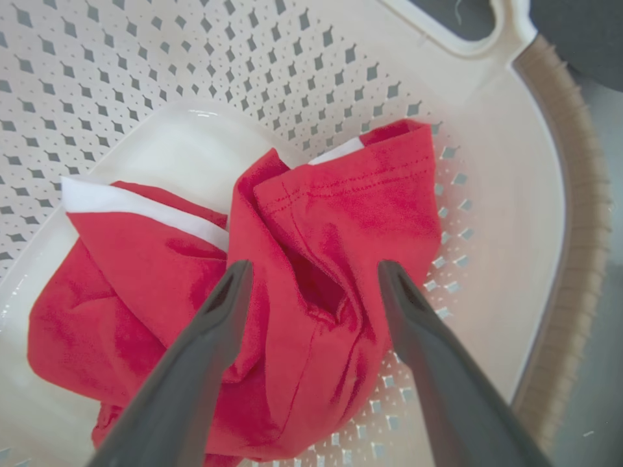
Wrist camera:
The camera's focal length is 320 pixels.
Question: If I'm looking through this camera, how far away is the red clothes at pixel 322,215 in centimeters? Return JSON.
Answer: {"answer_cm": 13.8}

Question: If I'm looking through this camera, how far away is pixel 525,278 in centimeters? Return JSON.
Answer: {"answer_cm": 10.5}

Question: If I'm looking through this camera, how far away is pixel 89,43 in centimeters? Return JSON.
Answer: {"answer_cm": 14.0}

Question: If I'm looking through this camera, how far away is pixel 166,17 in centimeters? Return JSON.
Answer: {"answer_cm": 15.0}

